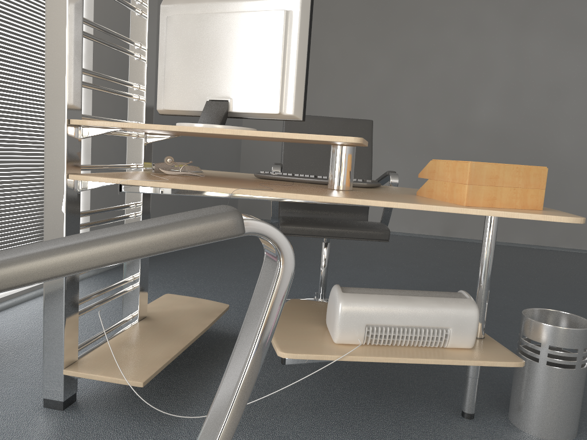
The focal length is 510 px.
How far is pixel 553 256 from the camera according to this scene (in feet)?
16.7

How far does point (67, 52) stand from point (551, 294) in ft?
11.0

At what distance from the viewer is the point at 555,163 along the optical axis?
5434 mm

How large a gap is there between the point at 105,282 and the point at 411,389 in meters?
1.94

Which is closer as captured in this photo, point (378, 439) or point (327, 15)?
point (378, 439)

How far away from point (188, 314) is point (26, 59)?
156 centimetres

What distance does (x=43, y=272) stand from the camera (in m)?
0.35

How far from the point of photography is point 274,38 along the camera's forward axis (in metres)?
1.46

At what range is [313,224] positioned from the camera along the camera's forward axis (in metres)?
2.21

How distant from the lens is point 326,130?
271 cm

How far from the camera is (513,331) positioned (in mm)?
2645

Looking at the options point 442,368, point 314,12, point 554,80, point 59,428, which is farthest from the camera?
point 314,12

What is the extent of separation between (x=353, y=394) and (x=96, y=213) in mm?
1090

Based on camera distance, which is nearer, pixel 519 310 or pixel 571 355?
pixel 571 355

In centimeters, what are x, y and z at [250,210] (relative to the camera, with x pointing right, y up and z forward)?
(-52, 11, 613)

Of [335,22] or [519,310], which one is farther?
[335,22]

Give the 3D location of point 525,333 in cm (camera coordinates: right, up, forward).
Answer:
(75, -37, 164)

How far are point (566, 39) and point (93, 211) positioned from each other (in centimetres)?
534

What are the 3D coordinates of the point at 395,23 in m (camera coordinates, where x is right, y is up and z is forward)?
(1.12, 2.16, 5.58)

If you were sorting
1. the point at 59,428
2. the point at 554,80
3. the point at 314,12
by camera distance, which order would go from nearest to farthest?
the point at 59,428 < the point at 554,80 < the point at 314,12

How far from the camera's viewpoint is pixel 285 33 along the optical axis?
1.45 metres

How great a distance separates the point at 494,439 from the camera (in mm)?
1582

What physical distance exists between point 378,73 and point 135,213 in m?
4.34
